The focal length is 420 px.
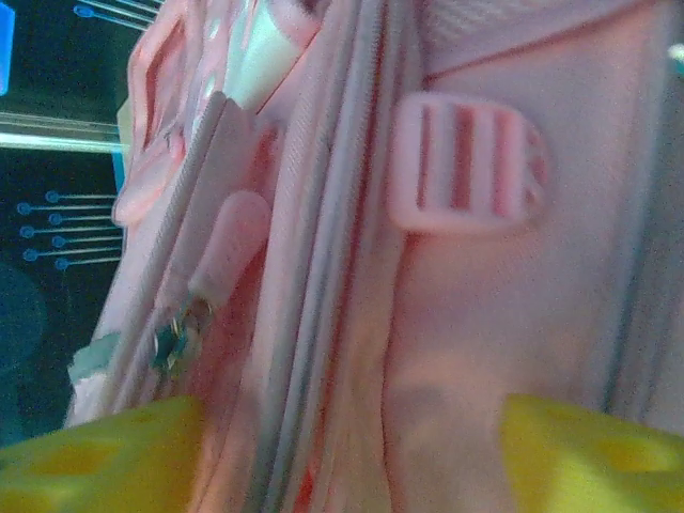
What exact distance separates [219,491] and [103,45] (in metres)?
0.564

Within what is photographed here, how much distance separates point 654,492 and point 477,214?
0.166 feet

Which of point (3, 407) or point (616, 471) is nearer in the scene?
point (616, 471)

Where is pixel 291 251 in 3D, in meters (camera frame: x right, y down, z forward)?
(-0.009, -0.002, 0.076)

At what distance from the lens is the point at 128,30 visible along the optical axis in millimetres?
461

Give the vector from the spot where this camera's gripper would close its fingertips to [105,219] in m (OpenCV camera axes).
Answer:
(-0.417, -0.106, 0.631)

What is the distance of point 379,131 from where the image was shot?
81mm

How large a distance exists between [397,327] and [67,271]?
0.751 meters

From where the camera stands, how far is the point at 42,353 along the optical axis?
0.651 meters

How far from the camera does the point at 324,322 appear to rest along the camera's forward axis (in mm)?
74

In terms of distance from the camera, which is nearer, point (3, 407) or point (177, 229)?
point (177, 229)

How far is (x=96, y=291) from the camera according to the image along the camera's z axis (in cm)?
70.7

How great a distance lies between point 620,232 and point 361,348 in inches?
2.20

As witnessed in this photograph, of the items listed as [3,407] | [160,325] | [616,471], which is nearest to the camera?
[616,471]

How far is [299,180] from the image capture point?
0.255ft

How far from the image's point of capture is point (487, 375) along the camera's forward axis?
8.7cm

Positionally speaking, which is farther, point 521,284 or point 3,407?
point 3,407

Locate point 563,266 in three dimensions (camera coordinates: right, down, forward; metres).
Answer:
(0.044, 0.001, 0.084)

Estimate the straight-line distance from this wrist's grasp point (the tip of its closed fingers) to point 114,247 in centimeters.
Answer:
75.7

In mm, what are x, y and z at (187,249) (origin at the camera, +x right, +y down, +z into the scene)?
(-31, -2, 84)

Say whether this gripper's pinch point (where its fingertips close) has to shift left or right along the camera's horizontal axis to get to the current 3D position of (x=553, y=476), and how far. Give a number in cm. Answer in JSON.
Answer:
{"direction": "right", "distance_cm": 3.4}

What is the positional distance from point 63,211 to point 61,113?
0.154 metres

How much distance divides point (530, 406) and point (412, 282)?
1.32 inches

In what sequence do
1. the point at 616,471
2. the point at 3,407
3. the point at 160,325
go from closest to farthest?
the point at 616,471
the point at 160,325
the point at 3,407

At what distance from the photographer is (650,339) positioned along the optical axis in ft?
0.266

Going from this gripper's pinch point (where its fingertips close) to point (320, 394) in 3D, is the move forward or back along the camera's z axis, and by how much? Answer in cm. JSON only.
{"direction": "back", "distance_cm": 1.8}

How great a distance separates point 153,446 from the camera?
0.071m
